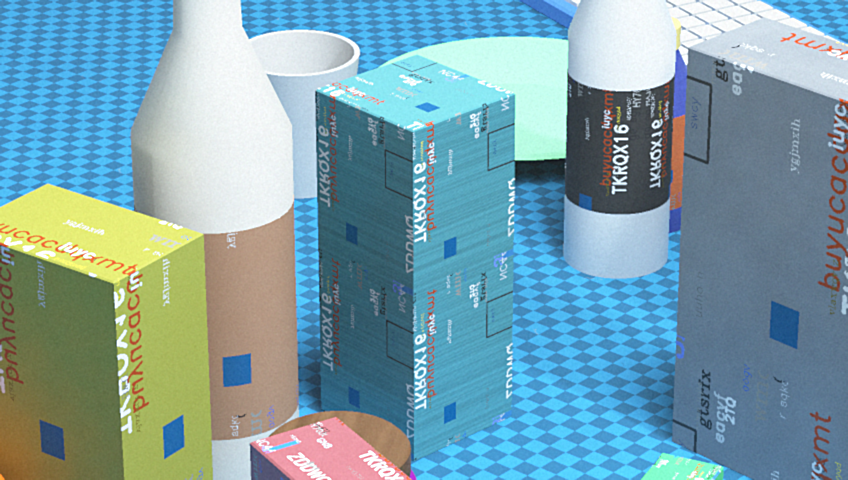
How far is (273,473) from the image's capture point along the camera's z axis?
1062mm

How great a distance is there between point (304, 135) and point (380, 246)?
1.006 feet

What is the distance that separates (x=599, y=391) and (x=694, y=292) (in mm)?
116

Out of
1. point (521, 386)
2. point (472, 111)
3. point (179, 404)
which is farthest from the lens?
point (521, 386)

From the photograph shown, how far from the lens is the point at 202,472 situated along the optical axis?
132.9cm

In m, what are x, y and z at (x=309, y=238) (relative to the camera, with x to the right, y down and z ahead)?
(-0.067, -0.001, 1.675)

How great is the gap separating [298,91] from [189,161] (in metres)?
0.374

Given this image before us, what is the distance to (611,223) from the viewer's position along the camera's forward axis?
1.612 meters

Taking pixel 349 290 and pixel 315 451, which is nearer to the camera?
pixel 315 451

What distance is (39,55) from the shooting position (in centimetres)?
193.5

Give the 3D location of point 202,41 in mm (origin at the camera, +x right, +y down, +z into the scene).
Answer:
(-101, -91, 1314)

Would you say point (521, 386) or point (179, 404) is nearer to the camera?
point (179, 404)

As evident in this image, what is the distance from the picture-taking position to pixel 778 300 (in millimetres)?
1372

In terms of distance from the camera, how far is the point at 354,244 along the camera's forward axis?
4.664 ft

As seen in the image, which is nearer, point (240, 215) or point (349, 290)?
point (240, 215)

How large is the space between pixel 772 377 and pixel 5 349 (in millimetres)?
370

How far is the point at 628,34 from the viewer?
1.566 metres

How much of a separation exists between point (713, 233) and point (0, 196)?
1.712 ft

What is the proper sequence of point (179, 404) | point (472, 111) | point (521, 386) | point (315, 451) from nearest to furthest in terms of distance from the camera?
point (315, 451), point (179, 404), point (472, 111), point (521, 386)

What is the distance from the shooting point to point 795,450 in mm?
1394

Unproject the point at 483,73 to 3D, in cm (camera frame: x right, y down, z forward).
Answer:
(3.9, -10.9, 188.3)

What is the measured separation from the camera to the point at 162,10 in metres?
2.011

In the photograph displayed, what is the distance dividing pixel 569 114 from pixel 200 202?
0.341 m
